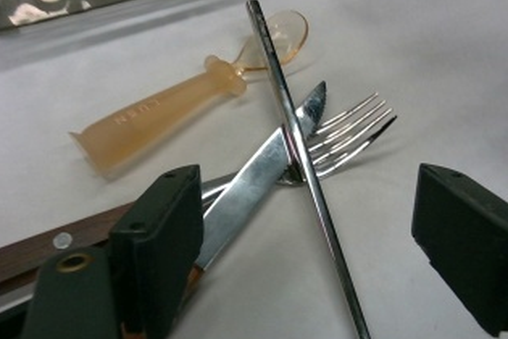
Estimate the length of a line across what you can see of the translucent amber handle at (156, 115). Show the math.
Physical size ≈ 7.7 cm
Opposite edges: (86, 154), (236, 71)
Apparent size = √((236 − 86)² + (154 − 71)²) = 171 px
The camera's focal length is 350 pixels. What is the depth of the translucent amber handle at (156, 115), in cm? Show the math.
Distance from the camera = focal length × physical size / apparent size = 350 × 7.7 / 171 = 15.8 cm
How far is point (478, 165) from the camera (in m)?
0.17
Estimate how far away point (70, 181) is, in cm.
14.3
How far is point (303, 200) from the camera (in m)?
0.15
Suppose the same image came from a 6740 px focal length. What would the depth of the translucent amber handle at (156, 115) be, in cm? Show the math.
Distance from the camera = focal length × physical size / apparent size = 6740 × 7.7 / 171 = 303.5 cm
